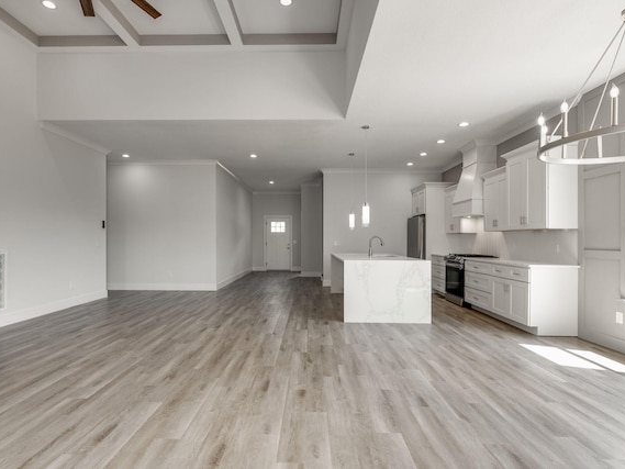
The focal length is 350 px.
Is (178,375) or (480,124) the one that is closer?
(178,375)

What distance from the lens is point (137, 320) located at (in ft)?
16.9

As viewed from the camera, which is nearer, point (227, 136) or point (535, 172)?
point (535, 172)

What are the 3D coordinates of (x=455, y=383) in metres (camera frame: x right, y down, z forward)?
(1.16, 1.21, 2.80)

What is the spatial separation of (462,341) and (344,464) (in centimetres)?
273

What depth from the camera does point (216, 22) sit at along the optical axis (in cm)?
465

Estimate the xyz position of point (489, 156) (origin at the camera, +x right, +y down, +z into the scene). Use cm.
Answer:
(321, -141, 624)

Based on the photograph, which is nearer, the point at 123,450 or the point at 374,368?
the point at 123,450

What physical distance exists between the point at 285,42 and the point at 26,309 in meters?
5.34

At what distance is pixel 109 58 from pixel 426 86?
4.50 m

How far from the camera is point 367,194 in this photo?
29.1 feet

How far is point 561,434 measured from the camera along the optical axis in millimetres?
2051

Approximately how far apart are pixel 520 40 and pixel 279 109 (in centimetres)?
307

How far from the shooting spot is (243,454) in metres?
1.91

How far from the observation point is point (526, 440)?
1.99 m

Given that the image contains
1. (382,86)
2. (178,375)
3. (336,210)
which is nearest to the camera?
(178,375)

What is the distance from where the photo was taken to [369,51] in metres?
3.27

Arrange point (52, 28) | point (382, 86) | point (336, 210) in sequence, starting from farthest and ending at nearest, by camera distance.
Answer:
point (336, 210) → point (52, 28) → point (382, 86)

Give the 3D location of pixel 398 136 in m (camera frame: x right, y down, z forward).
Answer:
(1.49, -1.70, 6.02)

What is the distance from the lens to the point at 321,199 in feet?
35.2

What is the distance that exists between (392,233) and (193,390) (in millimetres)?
6901

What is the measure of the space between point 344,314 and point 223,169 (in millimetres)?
5303

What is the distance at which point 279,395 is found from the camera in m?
2.61
